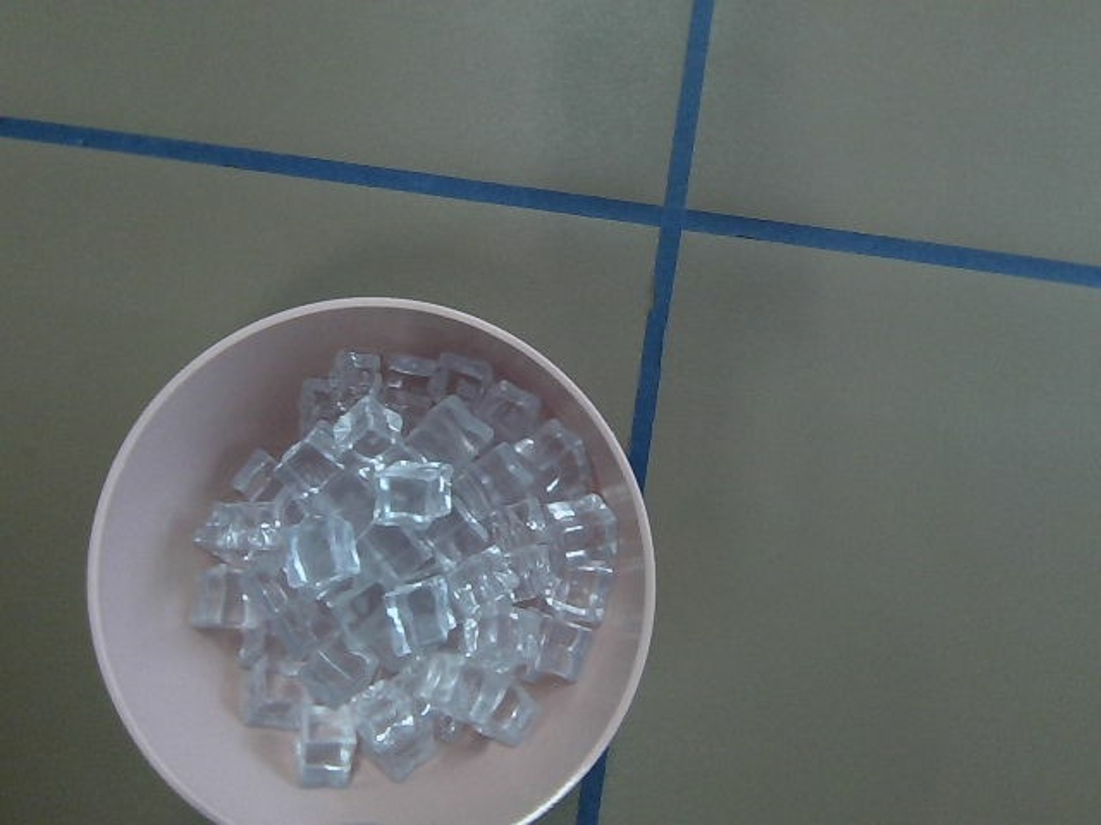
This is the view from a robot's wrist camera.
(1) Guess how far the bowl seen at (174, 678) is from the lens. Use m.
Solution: It's roughly 0.31 m from the lens.
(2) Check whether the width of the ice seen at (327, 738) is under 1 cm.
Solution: no
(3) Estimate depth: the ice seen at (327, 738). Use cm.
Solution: Estimated at 32 cm.
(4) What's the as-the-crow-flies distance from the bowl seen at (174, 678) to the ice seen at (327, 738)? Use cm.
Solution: Roughly 6 cm.
